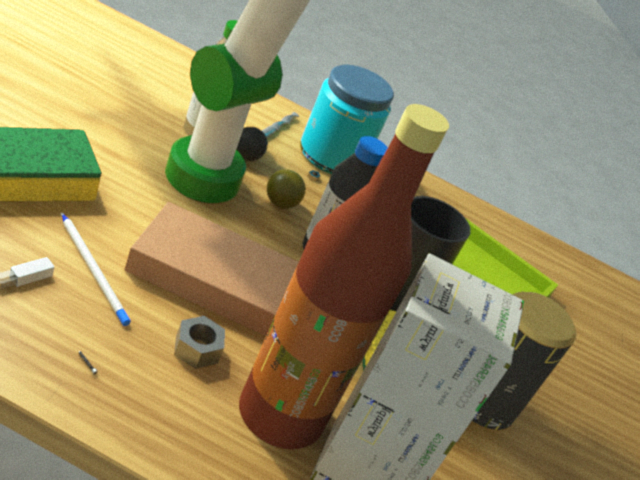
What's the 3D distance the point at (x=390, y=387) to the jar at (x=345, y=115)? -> 17.8 inches
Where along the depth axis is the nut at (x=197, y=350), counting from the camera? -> 28.5 inches
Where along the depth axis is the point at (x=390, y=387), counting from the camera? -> 23.9 inches
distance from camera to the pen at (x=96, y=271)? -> 30.4 inches
